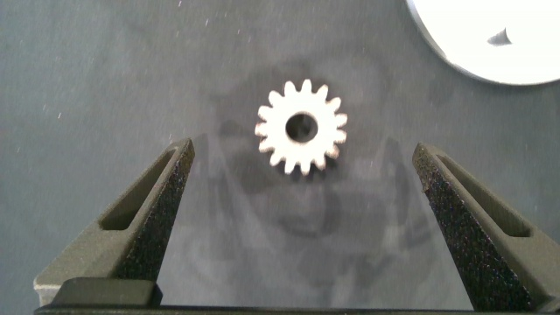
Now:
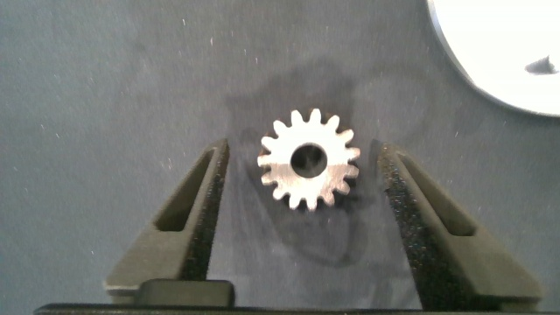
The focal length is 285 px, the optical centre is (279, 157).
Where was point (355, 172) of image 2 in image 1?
[343, 137]
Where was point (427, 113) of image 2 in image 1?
[405, 85]
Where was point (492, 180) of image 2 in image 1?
[463, 145]
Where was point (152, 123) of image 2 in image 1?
[152, 101]
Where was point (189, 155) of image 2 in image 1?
[188, 130]
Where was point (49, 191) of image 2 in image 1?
[52, 170]
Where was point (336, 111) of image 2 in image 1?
[324, 85]
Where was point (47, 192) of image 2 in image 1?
[50, 171]
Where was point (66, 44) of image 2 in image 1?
[64, 26]
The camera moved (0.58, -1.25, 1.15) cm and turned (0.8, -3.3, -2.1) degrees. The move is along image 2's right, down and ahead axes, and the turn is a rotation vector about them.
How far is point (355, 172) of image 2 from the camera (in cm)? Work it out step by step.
Match in image 1: (343, 137)
Lens distortion: small
With the camera's turn undone = (343, 137) rotated by (-0.8, 3.3, 2.1) degrees = (361, 143)
Parallax in y = 143 - 172 = -29 px
Pixels from centre = 143 - 157 = -14 px
Depth = (focal length * move down - pixels from centre * move ahead) / parallax = (285 * (-1.25) - (-14) * 1.15) / (-29) = (-356.25 - (-16.1)) / (-29) = -340.15 / (-29) = 11.7 cm
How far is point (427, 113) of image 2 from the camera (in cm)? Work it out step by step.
Match in image 1: (405, 85)
Lens distortion: small
With the camera's turn undone = (405, 85) rotated by (-0.8, 3.3, 2.1) degrees = (427, 92)
Parallax in y = 92 - 113 = -21 px
Pixels from centre = 92 - 157 = -65 px
Depth = (focal length * move down - pixels from centre * move ahead) / parallax = (285 * (-1.25) - (-65) * 1.15) / (-21) = (-356.25 - (-74.75)) / (-21) = -281.5 / (-21) = 13.4 cm
